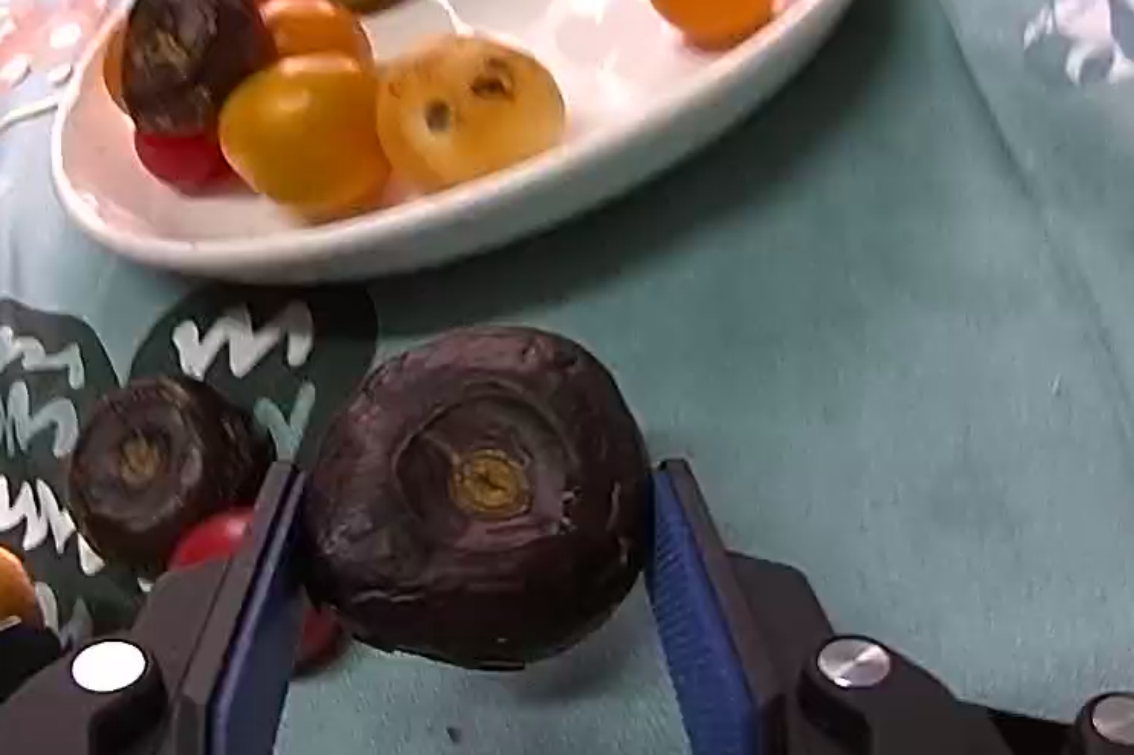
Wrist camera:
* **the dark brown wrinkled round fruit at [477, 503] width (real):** 4.3 centimetres.
